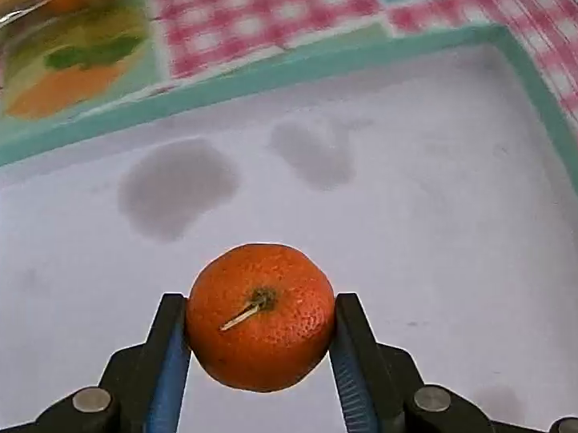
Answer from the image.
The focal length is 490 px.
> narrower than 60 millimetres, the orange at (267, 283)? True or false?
True
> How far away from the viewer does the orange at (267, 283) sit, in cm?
10.4
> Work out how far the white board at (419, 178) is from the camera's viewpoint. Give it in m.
0.212
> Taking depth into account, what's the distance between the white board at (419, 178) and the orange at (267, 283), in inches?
5.2
